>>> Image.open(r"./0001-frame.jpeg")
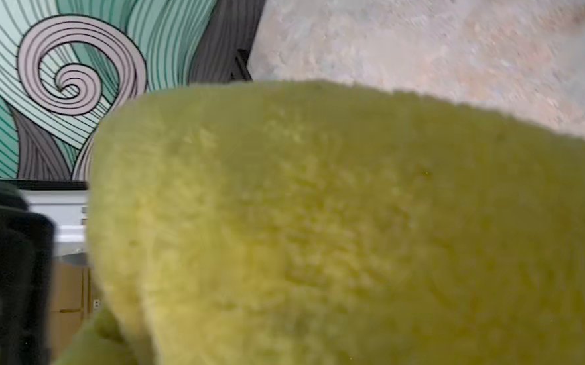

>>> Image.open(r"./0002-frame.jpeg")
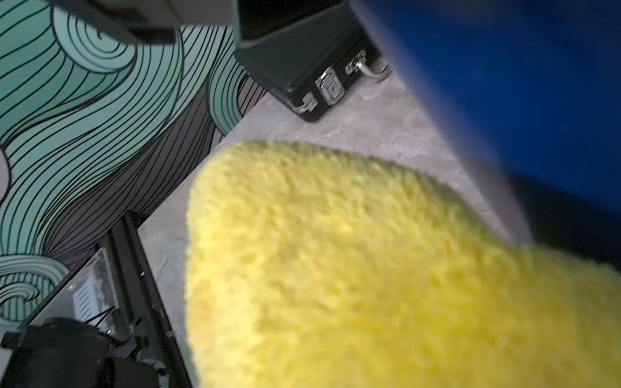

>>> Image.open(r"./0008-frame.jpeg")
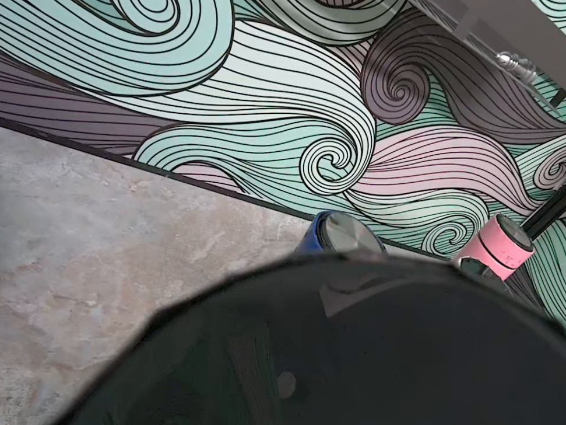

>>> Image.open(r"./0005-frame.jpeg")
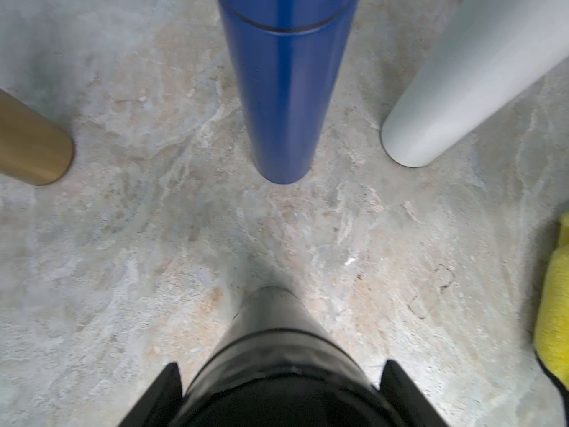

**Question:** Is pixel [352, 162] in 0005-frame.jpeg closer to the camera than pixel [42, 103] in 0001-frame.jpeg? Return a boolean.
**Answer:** True

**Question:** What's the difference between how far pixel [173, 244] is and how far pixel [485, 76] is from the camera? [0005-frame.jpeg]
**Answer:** Approximately 115 mm.

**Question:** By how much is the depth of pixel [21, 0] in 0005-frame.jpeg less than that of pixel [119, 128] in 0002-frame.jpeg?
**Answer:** 216 mm.

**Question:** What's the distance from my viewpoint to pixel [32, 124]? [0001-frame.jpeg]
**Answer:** Approximately 706 mm.

